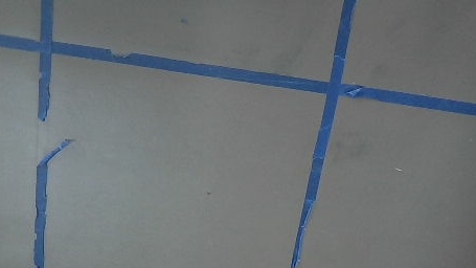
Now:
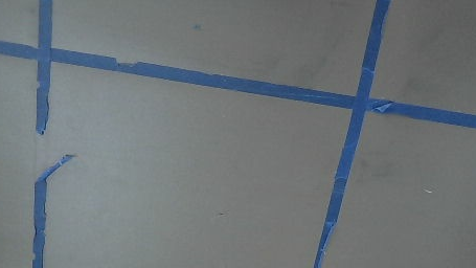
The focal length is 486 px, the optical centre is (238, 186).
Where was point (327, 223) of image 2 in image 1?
[307, 200]
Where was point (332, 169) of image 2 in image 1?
[309, 149]
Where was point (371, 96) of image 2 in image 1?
[343, 82]
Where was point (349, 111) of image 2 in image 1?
[324, 96]
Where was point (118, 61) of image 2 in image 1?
[113, 52]
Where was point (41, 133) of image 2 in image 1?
[42, 120]
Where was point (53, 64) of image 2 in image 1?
[54, 56]
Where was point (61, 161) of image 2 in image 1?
[61, 146]
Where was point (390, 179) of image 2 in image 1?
[363, 158]
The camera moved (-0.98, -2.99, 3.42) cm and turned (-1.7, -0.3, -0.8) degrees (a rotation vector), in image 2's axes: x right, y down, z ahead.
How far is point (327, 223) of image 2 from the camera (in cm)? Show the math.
Same point in image 1: (307, 200)
Lens distortion: small
Corrected for the turn = (307, 200) rotated by (1.7, 0.3, 0.8) degrees = (309, 187)
Disparity in y = 187 - 223 = -36 px
Pixels from centre = 187 - 186 = 1 px
Depth = (focal length * move down - pixels from centre * move ahead) / disparity = (486 * (-2.99) - 1 * 3.42) / (-36) = (-1453.14 - 3.42) / (-36) = -1456.56 / (-36) = 40.5 cm
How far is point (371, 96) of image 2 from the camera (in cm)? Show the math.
Same point in image 1: (343, 82)
Lens distortion: small
Corrected for the turn = (343, 82) rotated by (1.7, 0.3, 0.8) degrees = (348, 68)
Disparity in y = 68 - 96 = -28 px
Pixels from centre = 68 - 186 = -118 px
Depth = (focal length * move down - pixels from centre * move ahead) / disparity = (486 * (-2.99) - (-118) * 3.42) / (-28) = (-1453.14 - (-403.56)) / (-28) = -1049.58 / (-28) = 37.5 cm
